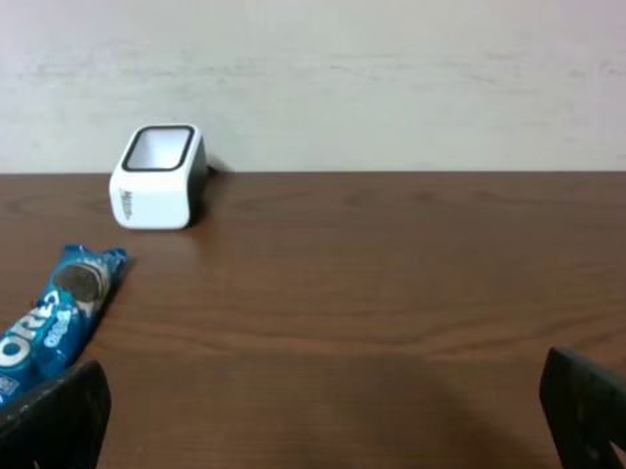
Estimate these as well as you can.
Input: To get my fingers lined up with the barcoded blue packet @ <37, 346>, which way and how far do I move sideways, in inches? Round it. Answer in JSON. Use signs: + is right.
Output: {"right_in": -8}
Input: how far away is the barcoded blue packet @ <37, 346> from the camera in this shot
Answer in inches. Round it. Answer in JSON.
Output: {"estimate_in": 12}
